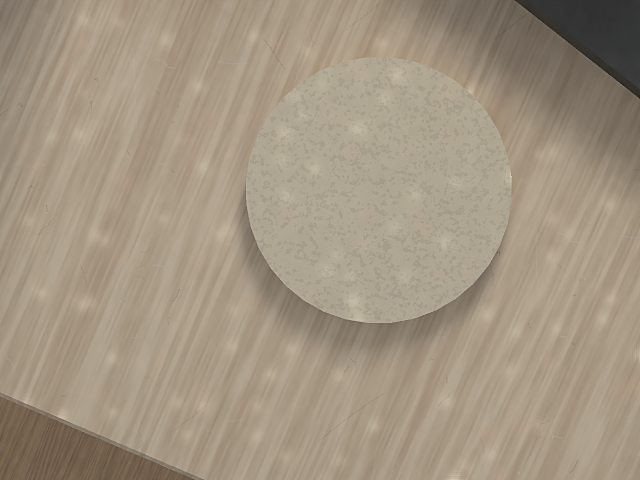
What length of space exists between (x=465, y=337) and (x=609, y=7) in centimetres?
12.9

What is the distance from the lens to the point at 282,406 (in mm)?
433

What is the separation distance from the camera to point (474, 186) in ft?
1.392

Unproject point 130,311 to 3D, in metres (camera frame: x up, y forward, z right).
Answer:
(-0.026, 0.432, -0.070)

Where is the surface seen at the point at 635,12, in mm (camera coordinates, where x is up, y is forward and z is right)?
(81, 413, 112)

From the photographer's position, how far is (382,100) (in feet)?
1.387

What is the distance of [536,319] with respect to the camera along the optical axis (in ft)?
1.413

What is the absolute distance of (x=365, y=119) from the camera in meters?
0.423

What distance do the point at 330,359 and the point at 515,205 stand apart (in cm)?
8.9

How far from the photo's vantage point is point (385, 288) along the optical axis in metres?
0.426

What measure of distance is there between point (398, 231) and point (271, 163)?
0.172 feet

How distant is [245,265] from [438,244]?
2.81 inches

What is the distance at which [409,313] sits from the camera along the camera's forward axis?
1.400 feet

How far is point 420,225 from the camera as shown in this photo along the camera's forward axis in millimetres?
425

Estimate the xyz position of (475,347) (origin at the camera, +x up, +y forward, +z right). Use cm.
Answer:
(-4.0, 43.1, 5.8)

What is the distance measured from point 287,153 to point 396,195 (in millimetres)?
43

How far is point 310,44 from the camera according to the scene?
426 millimetres

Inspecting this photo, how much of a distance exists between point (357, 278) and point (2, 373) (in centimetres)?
13.7
